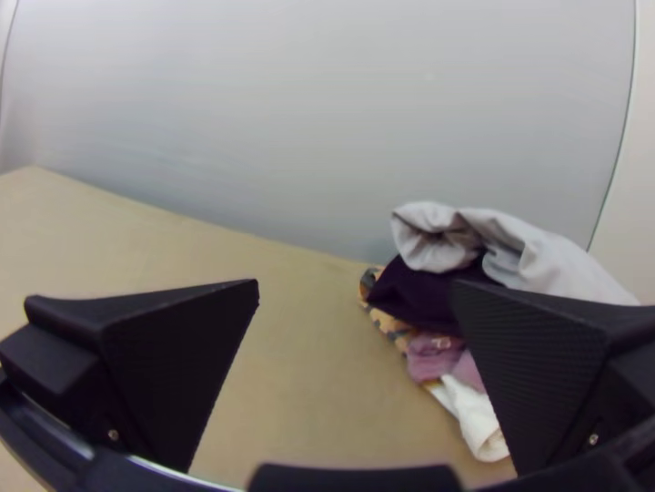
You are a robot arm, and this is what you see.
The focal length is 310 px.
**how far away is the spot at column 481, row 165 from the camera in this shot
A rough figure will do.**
Approx. 52 cm

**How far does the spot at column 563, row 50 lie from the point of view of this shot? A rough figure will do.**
Approx. 40 cm

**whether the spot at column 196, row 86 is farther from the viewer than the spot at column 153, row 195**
Nope

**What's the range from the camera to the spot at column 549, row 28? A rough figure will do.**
Approx. 39 cm

